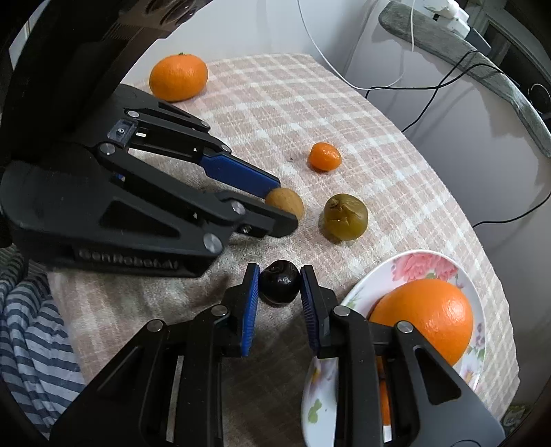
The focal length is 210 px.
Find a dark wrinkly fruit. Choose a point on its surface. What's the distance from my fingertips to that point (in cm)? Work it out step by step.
Where the fingertips would meet: at (278, 276), depth ≈ 12.9 cm
Dark wrinkly fruit: at (345, 213), depth ≈ 13.8 cm
Ahead = object depth − fingertip depth = 13.8 − 12.9 = 0.9 cm
Right of the fingertips ≈ 4.5 cm
Down from the fingertips ≈ -3.9 cm
Straight-line distance = √(ahead² + right² + down²) = √(0.9² + 4.5² + (-3.9)²) = 6.0 cm
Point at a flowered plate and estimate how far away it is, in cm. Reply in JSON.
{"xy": [410, 266], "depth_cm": 12.4}
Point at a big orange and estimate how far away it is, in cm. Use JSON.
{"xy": [176, 78], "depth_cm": 17.4}
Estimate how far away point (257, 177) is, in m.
0.137
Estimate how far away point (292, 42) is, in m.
0.308
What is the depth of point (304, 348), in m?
0.115
